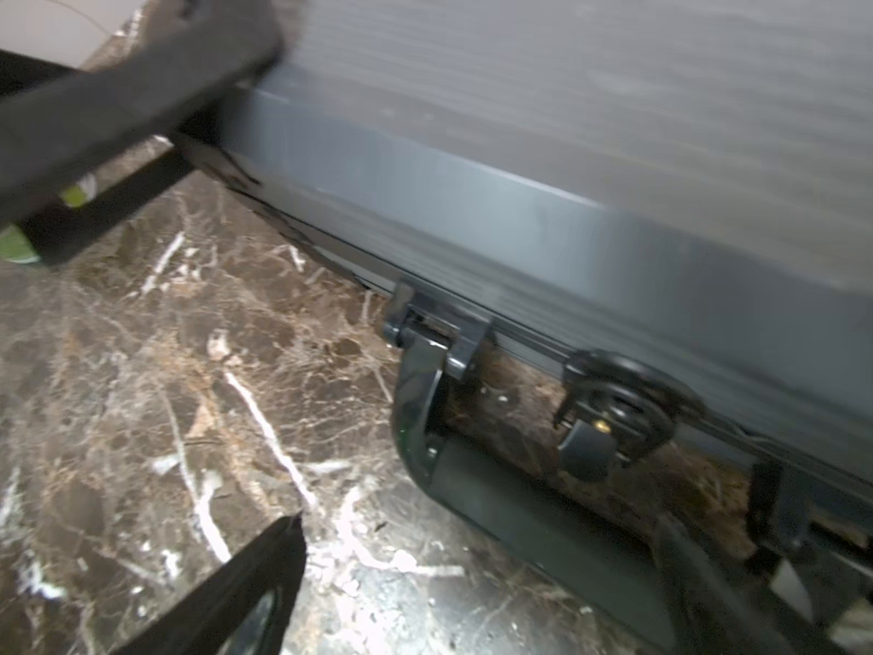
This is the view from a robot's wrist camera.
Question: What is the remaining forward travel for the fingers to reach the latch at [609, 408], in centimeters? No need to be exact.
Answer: 1 cm.

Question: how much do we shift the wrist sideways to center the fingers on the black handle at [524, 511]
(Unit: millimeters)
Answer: Right 15 mm.

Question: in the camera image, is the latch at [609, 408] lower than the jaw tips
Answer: No.

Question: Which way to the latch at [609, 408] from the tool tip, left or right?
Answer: Right.

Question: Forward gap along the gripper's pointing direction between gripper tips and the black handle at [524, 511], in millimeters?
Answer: 20 mm.

